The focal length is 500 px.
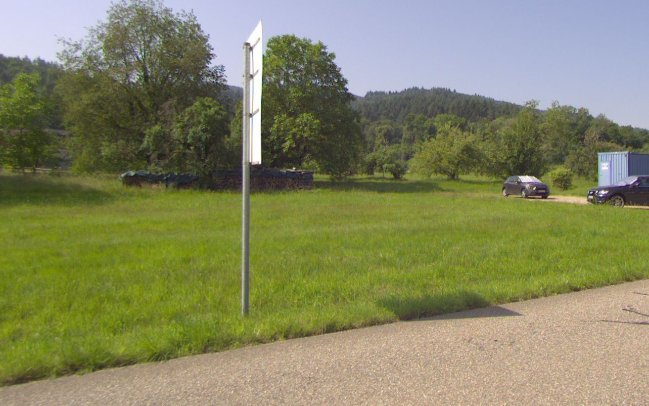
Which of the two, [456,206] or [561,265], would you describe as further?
[456,206]

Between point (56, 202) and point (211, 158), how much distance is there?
12.5 m

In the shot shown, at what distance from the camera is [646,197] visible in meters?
22.5

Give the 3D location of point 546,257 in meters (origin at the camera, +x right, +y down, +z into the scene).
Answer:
(4.63, 1.09, 10.02)

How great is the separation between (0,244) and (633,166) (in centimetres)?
3748

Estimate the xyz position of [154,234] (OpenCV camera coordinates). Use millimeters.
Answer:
(-4269, 758, 13348)

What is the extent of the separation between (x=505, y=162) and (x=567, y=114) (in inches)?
395

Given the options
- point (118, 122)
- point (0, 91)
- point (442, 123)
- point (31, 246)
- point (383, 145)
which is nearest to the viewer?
point (31, 246)

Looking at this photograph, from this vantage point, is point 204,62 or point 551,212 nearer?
point 551,212

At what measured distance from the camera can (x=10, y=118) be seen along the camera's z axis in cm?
4065

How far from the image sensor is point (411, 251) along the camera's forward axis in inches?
391

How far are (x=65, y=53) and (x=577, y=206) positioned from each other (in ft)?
125

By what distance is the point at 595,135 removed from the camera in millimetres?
53297

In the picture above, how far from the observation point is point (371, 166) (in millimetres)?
67788

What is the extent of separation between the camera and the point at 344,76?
148ft

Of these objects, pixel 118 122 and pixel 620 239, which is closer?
pixel 620 239

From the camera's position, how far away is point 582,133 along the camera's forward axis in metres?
53.3

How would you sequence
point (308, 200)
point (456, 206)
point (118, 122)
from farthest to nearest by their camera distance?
point (118, 122) → point (308, 200) → point (456, 206)

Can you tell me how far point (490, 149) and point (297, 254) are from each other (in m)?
48.7

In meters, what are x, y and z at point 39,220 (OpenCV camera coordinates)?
(-8.92, 0.47, 16.91)

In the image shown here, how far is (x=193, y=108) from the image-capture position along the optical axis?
3519 centimetres

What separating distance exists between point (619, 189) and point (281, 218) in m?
16.5

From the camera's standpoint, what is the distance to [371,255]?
9.60 meters
